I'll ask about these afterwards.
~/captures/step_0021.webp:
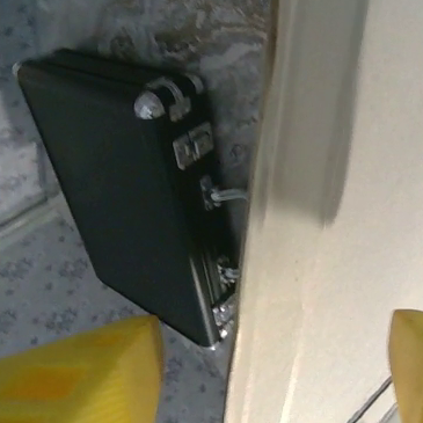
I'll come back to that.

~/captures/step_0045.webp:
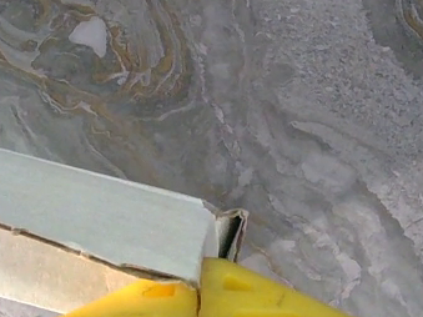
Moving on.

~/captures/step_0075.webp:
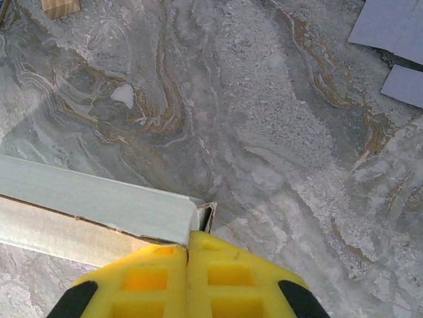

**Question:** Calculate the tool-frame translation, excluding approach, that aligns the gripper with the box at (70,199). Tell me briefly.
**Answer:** Jog 3.8 centimeters to the left and 1.3 centimeters up.

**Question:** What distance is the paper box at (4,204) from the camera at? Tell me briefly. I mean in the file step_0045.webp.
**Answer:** 9.4 centimeters.

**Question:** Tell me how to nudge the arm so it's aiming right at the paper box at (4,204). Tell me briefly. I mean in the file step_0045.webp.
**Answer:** That's 3.8 centimeters to the left and 1.4 centimeters up.

